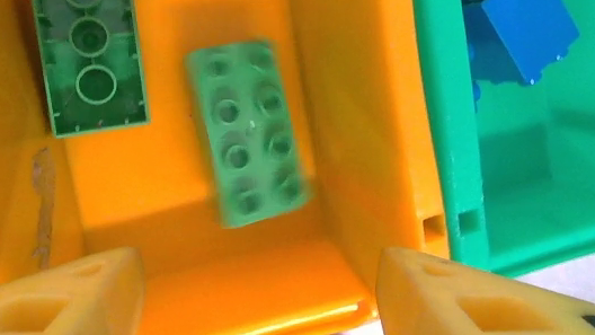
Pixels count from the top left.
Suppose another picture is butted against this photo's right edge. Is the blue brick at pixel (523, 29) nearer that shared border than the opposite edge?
Yes
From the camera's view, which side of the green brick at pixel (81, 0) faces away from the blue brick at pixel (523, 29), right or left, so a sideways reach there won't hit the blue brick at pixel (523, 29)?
Left
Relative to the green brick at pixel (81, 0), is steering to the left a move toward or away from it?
Toward
